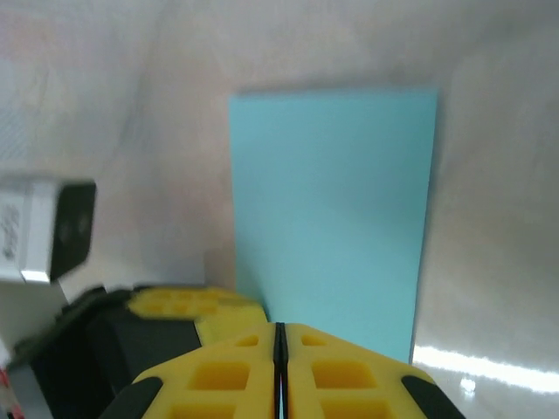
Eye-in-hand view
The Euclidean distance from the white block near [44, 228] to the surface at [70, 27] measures 210 mm.
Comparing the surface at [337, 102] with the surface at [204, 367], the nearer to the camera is the surface at [204, 367].
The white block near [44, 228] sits 139 mm from the camera.
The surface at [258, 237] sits 170 mm from the camera.
